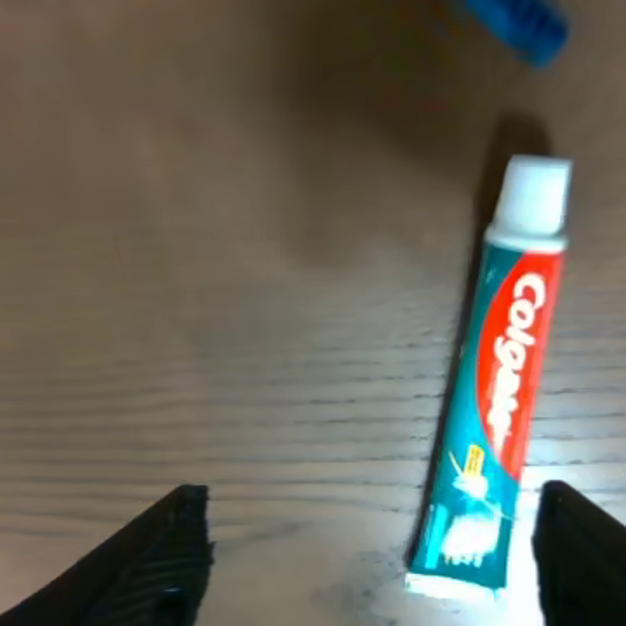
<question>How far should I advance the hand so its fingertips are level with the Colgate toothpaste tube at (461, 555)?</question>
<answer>56 mm</answer>
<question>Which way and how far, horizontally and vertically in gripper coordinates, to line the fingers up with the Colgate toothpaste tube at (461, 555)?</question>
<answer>right by 33 mm, then down by 75 mm</answer>
